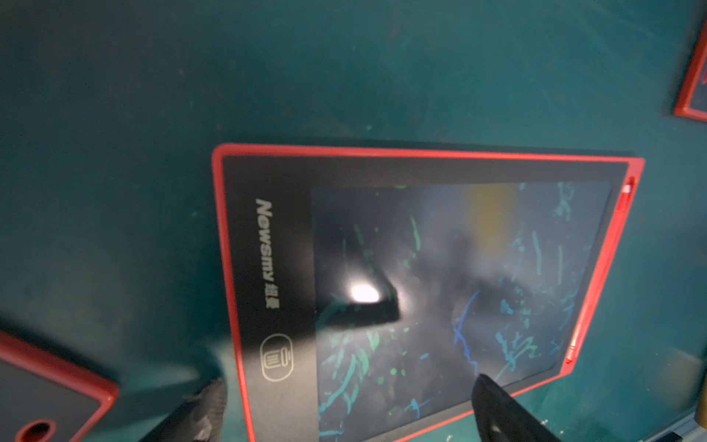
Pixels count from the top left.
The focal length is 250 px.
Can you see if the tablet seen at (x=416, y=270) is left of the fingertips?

no

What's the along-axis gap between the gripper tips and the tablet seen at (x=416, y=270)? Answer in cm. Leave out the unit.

3.1

